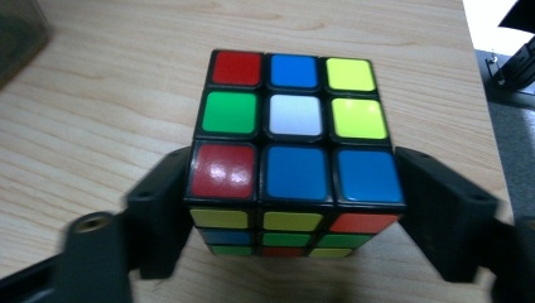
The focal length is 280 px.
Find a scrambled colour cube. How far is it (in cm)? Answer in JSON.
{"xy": [297, 145], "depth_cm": 7.1}
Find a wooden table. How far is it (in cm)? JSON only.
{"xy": [95, 114], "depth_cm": 14.7}
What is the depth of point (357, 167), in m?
0.069
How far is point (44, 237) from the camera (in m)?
0.112
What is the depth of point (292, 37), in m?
0.189
